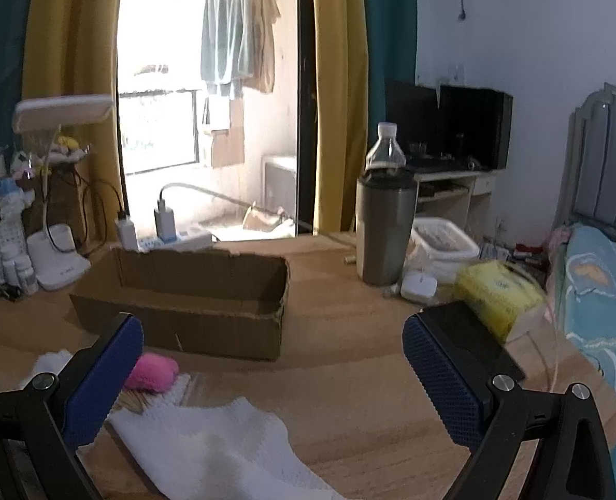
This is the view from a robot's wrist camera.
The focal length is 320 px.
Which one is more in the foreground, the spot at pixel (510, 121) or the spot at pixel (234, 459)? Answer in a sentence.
Pretty sure it's the spot at pixel (234, 459).
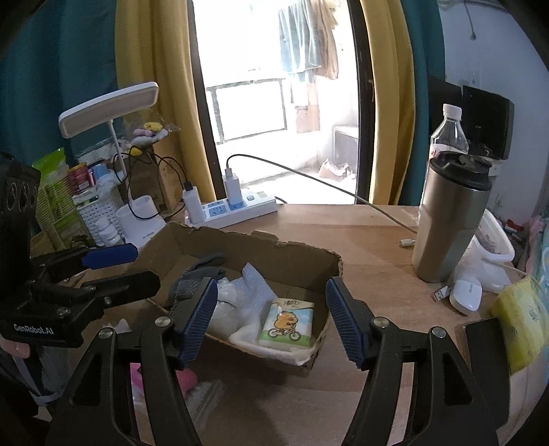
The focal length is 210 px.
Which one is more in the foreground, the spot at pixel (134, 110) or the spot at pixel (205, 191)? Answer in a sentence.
Pretty sure it's the spot at pixel (134, 110).
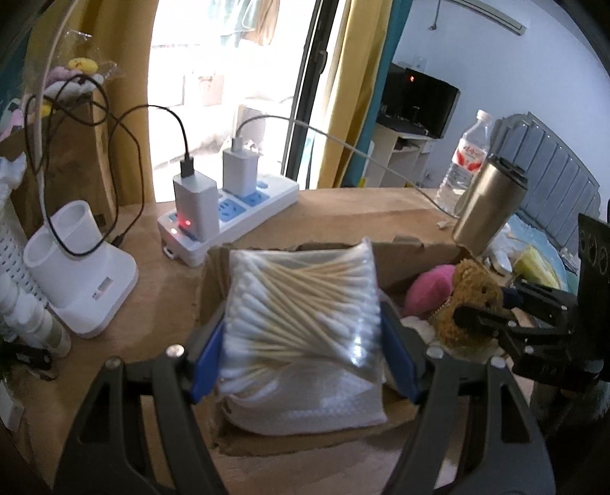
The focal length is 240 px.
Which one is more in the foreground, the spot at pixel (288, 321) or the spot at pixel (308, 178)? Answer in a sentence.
Pretty sure it's the spot at pixel (288, 321).
